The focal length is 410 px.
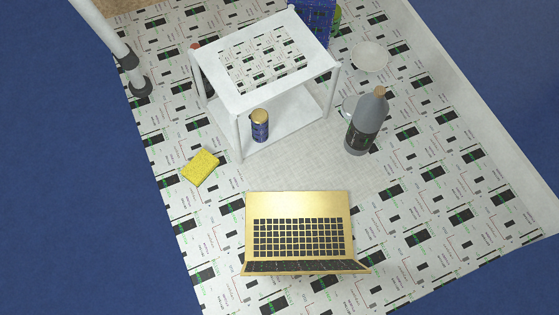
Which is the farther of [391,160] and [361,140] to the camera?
[391,160]

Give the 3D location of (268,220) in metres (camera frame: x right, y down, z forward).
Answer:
(-0.032, 0.187, 1.209)

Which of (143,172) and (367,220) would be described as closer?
(367,220)

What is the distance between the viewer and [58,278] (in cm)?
194.4

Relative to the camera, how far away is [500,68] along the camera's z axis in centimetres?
251.3

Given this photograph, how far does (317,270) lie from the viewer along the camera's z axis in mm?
986

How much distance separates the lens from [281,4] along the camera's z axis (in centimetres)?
157.7

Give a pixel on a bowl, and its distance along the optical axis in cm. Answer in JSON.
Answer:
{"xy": [369, 56], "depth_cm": 147.9}

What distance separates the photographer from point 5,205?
6.838 ft

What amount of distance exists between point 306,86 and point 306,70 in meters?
0.317

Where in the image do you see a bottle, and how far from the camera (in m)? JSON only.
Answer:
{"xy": [366, 122], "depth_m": 1.124}

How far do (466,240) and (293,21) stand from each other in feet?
2.685

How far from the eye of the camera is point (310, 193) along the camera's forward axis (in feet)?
4.096

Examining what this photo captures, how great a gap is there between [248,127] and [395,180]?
49.7cm

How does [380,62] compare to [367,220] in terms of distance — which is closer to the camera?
[367,220]

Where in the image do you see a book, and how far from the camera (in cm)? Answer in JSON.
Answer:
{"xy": [262, 60], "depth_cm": 108.8}

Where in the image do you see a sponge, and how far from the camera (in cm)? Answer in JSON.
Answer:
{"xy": [200, 167], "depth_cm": 125.7}

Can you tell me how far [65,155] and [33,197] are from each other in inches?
10.40

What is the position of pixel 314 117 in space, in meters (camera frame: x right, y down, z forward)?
(0.117, -0.134, 1.358)

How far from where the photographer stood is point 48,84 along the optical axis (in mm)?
2391

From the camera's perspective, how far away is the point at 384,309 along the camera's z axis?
112.6cm
